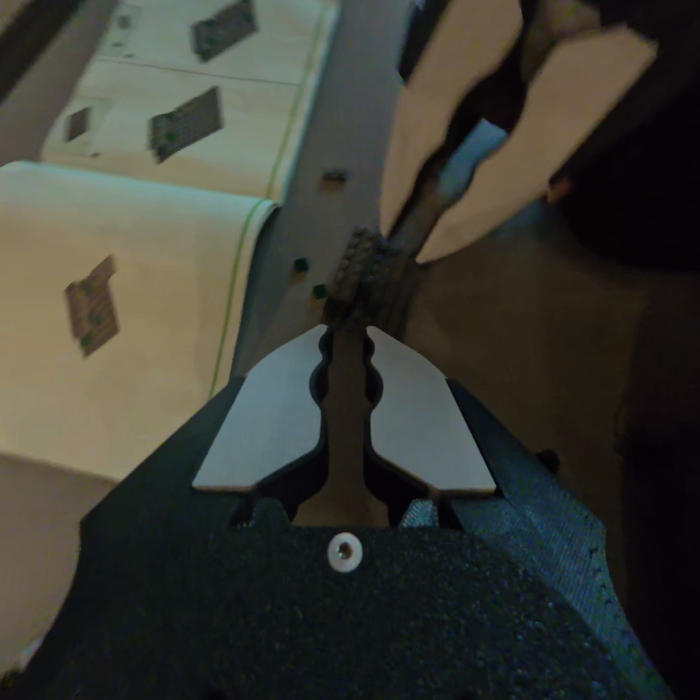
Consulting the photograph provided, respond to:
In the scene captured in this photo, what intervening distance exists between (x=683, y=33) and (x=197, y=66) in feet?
0.93

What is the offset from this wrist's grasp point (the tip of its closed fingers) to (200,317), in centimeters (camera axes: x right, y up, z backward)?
(-8.8, 1.0, -3.1)

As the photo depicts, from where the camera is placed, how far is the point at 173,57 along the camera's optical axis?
0.748 feet

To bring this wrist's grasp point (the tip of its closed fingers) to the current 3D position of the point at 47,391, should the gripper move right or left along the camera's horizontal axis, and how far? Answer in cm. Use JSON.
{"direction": "left", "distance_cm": 18.1}

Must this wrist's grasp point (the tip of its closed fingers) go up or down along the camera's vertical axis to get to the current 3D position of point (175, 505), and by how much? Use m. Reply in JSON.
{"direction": "down", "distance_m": 0.040}

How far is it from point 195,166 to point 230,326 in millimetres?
124

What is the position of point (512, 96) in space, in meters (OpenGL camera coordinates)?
(0.075, 0.118, -0.136)

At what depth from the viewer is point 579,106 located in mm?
99

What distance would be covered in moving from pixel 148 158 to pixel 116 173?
2.4 centimetres

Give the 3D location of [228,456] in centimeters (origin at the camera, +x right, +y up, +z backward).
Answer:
(-2.8, -2.5, -6.9)

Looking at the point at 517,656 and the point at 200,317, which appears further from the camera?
the point at 200,317

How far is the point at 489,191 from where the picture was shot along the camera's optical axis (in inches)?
4.56

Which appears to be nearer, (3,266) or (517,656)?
(517,656)

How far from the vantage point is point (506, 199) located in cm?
11.5

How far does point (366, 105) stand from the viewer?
0.22 m

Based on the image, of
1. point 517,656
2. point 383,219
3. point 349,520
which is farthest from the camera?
point 349,520

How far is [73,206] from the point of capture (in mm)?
181

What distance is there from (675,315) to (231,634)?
0.26 meters

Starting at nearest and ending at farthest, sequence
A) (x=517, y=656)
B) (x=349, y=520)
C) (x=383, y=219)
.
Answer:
(x=517, y=656) → (x=383, y=219) → (x=349, y=520)

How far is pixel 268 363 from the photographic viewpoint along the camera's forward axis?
0.10 m

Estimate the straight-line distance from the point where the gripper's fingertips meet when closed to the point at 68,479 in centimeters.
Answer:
18.3

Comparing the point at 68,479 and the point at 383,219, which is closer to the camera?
the point at 383,219

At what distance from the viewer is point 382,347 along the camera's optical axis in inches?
4.33

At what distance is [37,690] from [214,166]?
0.25m

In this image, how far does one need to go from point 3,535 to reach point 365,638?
0.24 meters

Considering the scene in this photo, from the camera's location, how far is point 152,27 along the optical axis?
235 millimetres

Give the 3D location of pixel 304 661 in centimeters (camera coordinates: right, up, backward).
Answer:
(-0.6, -4.1, -3.8)
